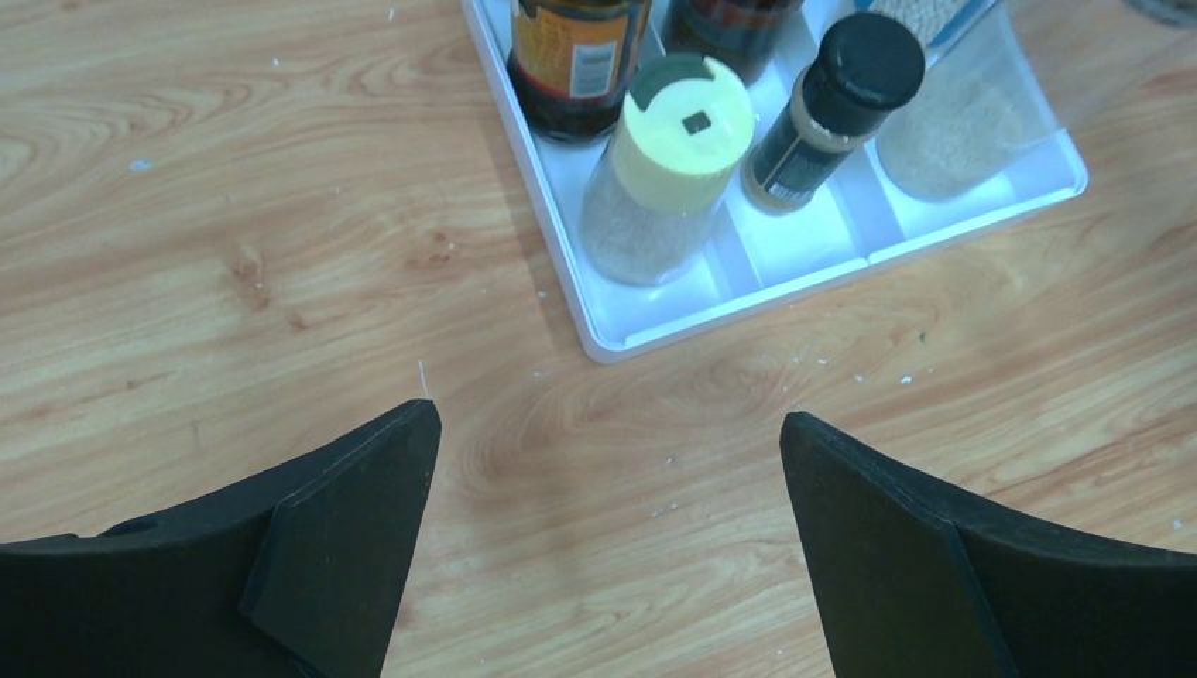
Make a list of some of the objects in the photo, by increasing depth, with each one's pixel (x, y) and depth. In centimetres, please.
shaker with cream lid: [654, 194]; 21.9 cm
spice jar with black lid: [867, 67]; 22.3 cm
clear plastic container: [1024, 72]; 24.4 cm
brown glass bottle: [570, 64]; 25.0 cm
clear plastic container: [630, 242]; 26.2 cm
white plastic tray: [754, 262]; 31.4 cm

